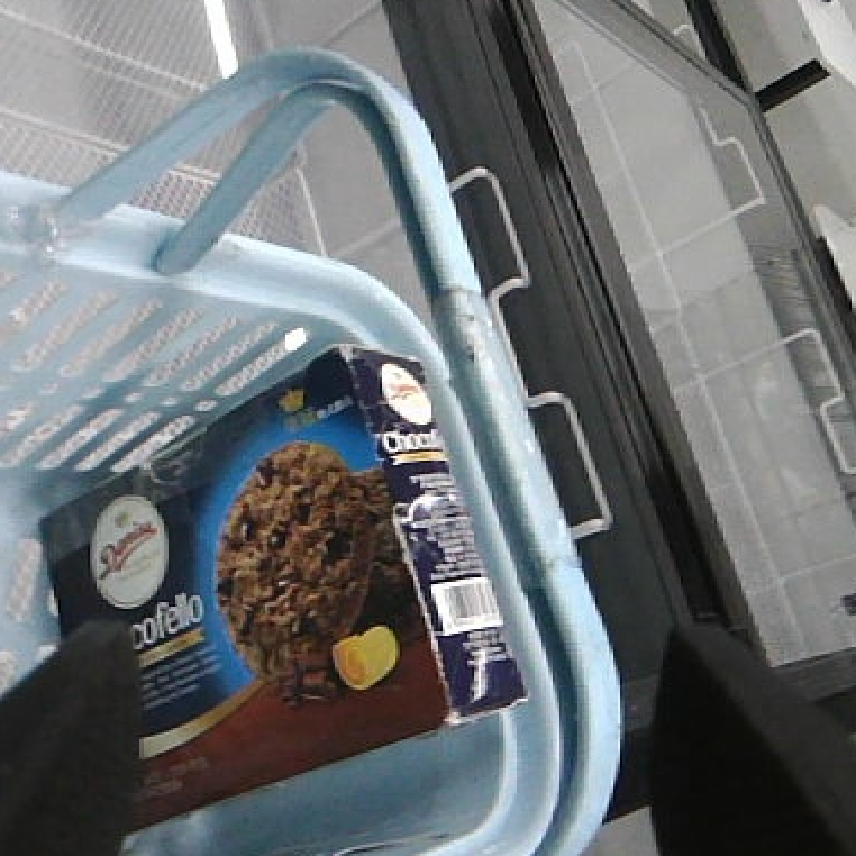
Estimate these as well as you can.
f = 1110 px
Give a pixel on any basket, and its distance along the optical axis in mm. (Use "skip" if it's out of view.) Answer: (511, 436), 198 mm
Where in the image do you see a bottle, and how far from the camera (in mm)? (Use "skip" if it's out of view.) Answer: skip
